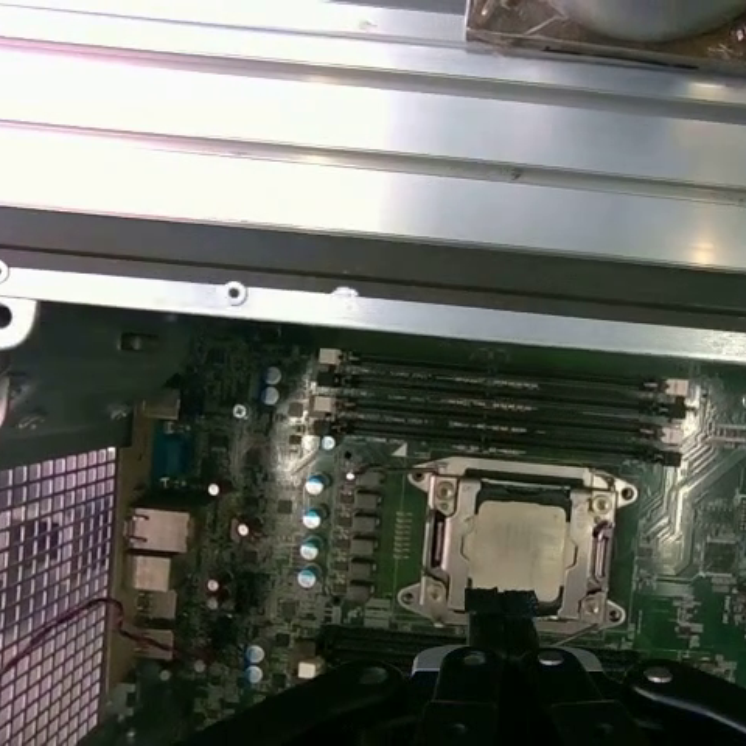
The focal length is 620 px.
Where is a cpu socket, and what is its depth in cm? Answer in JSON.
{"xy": [512, 524], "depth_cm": 27.3}
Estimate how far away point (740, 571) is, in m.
0.282
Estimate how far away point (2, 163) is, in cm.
29.0
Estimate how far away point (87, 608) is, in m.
0.230
